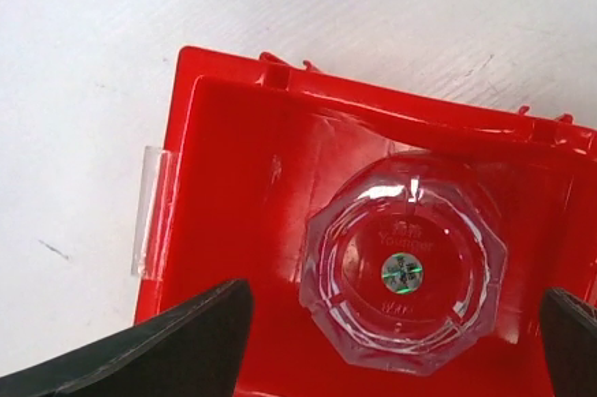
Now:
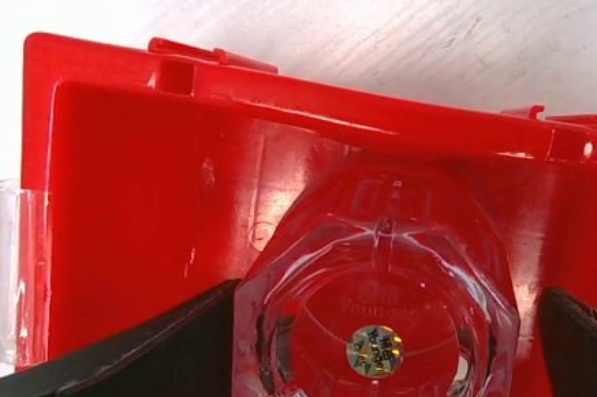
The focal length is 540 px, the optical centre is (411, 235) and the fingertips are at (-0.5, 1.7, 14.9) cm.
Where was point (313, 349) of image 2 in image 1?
[358, 270]
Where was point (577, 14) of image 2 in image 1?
[568, 54]
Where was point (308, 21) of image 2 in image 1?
[361, 53]
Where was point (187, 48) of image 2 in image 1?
[283, 61]
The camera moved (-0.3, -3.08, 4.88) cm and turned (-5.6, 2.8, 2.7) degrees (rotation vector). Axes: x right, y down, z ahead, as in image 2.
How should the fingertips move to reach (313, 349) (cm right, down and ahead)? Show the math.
Match in image 1: (358, 270)
Lens distortion: small
With the camera's turn undone = (358, 270) rotated by (5.6, -2.8, -2.7) degrees = (332, 220)
Disparity in y = 220 − 349 = -129 px
Pixels from centre = 220 − 235 = -15 px
Depth = (focal length × move down − pixels from centre × move ahead) ÷ disparity = (540 × (-3.08) − (-15) × 4.88) ÷ (-129) = (-1663.2 − (-73.2)) ÷ (-129) = -1590 ÷ (-129) = 12.3 cm
Right of the camera = (x − centre x) × depth ÷ focal length = (313 − 411) × 12.3 ÷ 540 = -2.2 cm
Down from the camera = (y − centre y) × depth ÷ focal length = (349 − 235) × 12.3 ÷ 540 = 2.6 cm
From the fingertips = (right, down, depth) − fingertips = (-2.2, 2.6, 12.3) − (-0.5, 1.7, 14.9) = (-1.7, 0.9, -2.6) cm
Between the fingers? maybe
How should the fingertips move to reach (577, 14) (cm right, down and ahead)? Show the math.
Match in image 1: (568, 54)
Lens distortion: small
With the camera's turn undone = (568, 54) rotated by (5.6, -2.8, -2.7) degrees = (535, -11)
Disparity in x = 535 − 577 = -42 px
Pixels from centre = 535 − 411 = 124 px
Depth = (focal length × move right − pixels from centre × move ahead) ÷ disparity = (540 × (-0.3) − 124 × 4.88) ÷ (-42) = (-162 − 605.12) ÷ (-42) = -767.12 ÷ (-42) = 18.3 cm
Right of the camera = (x − centre x) × depth ÷ focal length = (577 − 411) × 18.3 ÷ 540 = 5.6 cm
Down from the camera = (y − centre y) × depth ÷ focal length = (14 − 235) × 18.3 ÷ 540 = -7.5 cm
From the fingertips = (right, down, depth) − fingertips = (5.6, -7.5, 18.3) − (-0.5, 1.7, 14.9) = (6.1, -9.2, 3.4) cm
Between the fingers? no
